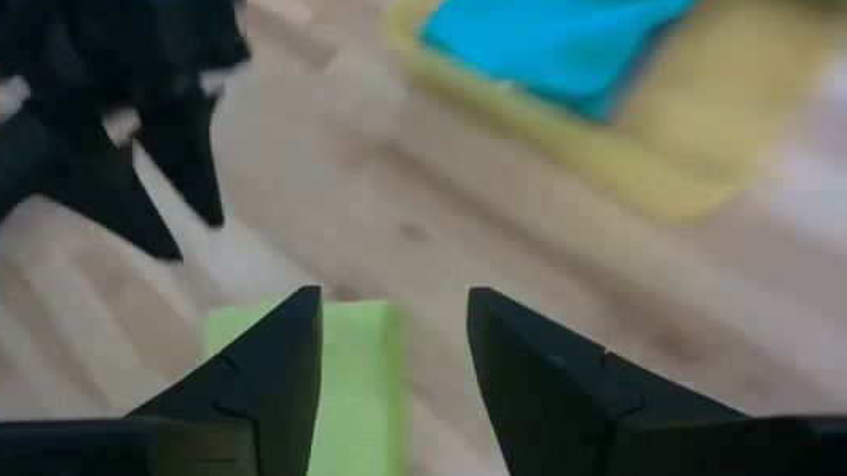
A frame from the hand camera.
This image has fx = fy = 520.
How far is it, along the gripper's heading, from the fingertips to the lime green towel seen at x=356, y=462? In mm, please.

164 mm

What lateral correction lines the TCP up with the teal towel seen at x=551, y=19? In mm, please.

Right by 125 mm

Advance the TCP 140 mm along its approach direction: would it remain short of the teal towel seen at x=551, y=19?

Yep

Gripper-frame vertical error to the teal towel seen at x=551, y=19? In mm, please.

Up by 59 mm

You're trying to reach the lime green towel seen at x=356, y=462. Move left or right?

Left

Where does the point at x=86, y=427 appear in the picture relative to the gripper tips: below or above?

Below

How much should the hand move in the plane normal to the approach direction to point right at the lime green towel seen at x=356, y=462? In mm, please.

Left by 14 mm / down by 211 mm

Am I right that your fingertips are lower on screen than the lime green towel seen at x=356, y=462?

Nope

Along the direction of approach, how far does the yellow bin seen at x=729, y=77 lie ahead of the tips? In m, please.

0.257 m

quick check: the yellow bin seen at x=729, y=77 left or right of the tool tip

Right

